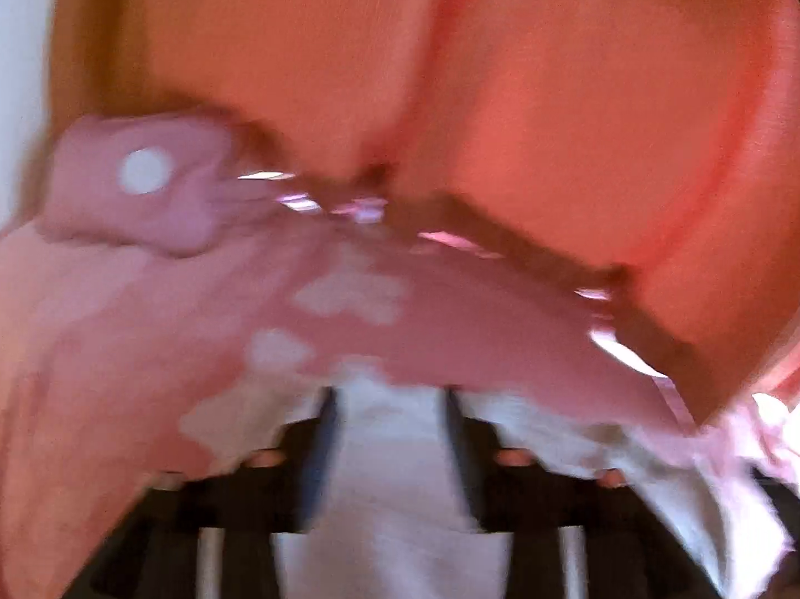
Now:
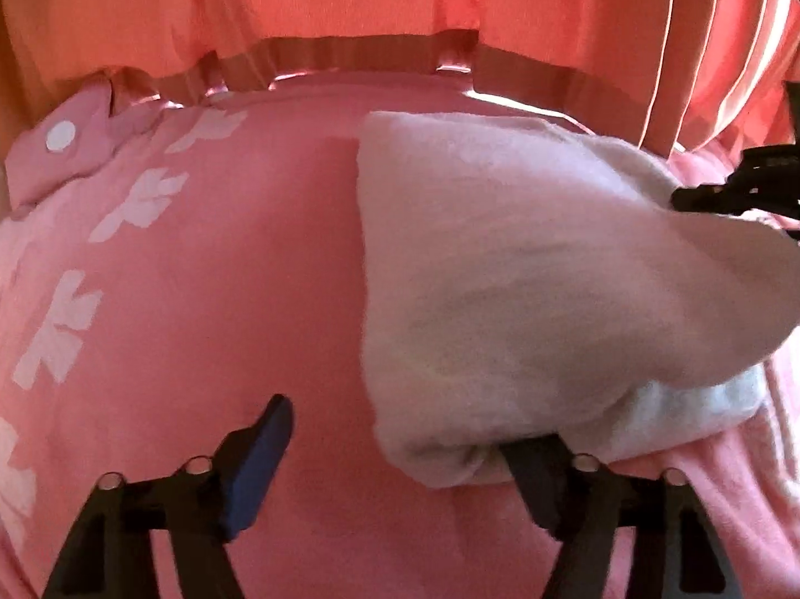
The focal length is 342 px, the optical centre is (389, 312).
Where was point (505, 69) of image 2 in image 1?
[643, 328]
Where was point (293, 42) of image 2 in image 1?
[477, 210]
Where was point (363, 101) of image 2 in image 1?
[527, 329]
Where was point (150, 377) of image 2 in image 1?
out of view
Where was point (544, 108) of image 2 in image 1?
[650, 366]
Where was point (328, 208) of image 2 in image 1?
hidden
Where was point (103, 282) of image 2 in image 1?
hidden
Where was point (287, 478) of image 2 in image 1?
out of view
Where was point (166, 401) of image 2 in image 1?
out of view
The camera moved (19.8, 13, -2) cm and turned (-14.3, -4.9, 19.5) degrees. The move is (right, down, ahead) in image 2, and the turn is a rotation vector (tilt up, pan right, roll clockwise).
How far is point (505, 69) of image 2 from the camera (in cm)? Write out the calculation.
Same point in image 1: (643, 328)
Lens distortion: too large to triangulate
Depth by eye ≈ 34.3 cm
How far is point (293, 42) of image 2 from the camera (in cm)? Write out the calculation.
Same point in image 1: (477, 210)
Lens distortion: too large to triangulate
Depth by eye ≈ 33.7 cm
